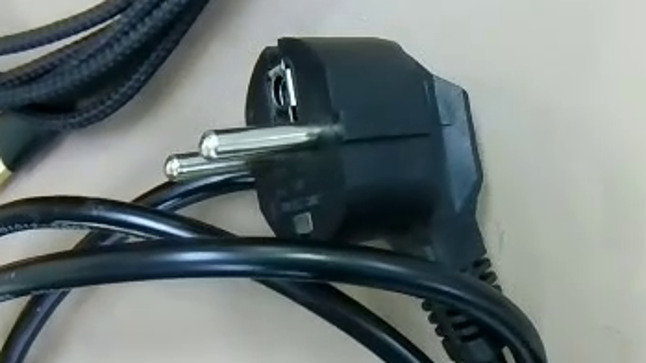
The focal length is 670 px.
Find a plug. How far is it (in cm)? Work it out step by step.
Position in the image: (358, 149)
Edges: (320, 239), (358, 39)
Apparent size = √((358 − 320)² + (239 − 39)²) = 204 px
True size ≈ 3.5 cm
Distance = focal length × true size / apparent size = 670 × 3.5 / 204 = 11.5 cm
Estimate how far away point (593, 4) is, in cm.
12.7
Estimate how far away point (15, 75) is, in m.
0.134
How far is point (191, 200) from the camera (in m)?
0.143
